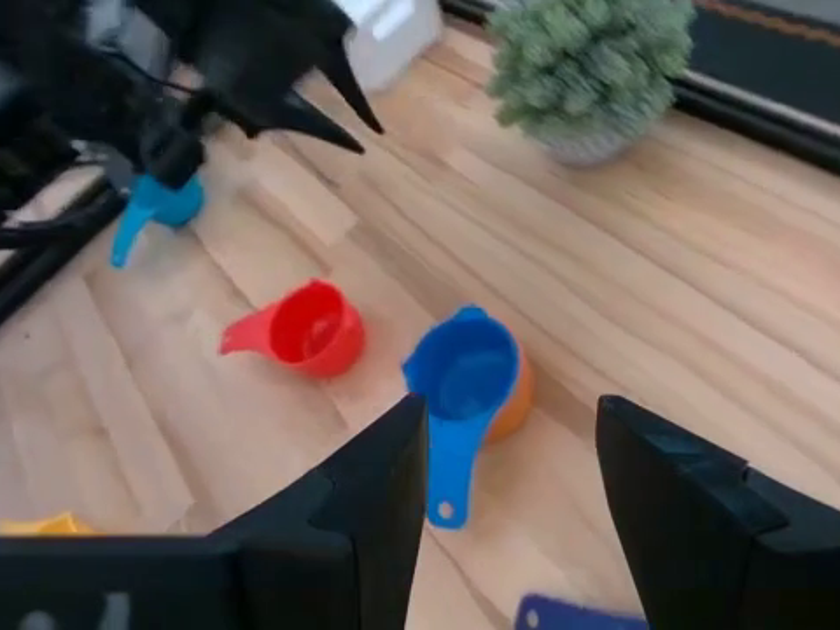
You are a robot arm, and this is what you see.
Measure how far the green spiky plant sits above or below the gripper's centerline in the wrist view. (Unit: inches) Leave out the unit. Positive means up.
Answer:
+4
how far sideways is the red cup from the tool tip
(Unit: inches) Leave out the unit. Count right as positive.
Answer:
-6
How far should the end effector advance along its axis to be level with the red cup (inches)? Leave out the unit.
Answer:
14
